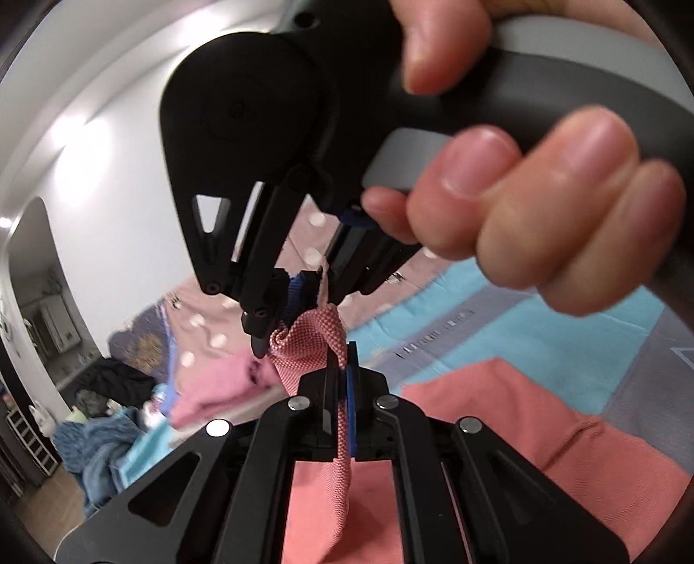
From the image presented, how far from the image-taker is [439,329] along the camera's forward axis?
0.433 metres

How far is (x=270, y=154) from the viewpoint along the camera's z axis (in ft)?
0.250

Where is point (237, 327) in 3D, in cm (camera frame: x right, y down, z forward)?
(-40.4, 17.2, 95.0)

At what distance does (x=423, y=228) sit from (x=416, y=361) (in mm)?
359

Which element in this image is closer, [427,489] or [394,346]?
[427,489]

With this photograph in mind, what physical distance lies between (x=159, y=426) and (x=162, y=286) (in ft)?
2.496

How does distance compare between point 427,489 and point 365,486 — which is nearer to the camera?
point 427,489

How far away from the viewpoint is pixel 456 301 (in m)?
0.527

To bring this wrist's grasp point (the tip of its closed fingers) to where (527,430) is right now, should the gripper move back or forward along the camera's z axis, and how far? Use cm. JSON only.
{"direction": "forward", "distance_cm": 3.9}

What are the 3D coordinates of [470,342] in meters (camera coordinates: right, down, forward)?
(0.184, 0.087, 0.350)

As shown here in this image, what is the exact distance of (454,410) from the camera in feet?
0.805

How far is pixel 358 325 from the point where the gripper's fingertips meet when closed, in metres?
0.628

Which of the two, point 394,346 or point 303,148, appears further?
point 394,346

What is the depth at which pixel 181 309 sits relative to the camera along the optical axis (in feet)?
3.396

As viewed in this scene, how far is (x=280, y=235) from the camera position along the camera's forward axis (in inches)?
3.89

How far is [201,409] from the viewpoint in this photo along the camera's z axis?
0.920 feet

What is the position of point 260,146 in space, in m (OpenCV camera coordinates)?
(-0.026, -0.043, 0.073)

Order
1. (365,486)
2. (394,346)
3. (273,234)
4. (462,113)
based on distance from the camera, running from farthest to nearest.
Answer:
(394,346), (365,486), (273,234), (462,113)

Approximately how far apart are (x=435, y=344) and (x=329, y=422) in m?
0.353

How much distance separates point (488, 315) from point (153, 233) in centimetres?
143.0

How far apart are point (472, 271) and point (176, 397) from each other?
1.036 meters

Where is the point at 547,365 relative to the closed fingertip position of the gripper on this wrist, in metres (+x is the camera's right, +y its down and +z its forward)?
(0.234, 0.060, 0.100)

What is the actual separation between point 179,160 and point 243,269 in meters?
0.055

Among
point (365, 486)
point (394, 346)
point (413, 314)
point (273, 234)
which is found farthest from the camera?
point (413, 314)

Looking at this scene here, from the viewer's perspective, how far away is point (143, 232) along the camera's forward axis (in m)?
1.081

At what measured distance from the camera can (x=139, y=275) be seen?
108.9cm

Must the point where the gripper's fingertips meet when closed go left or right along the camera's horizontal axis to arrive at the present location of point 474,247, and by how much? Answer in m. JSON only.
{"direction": "right", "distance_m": 0.027}
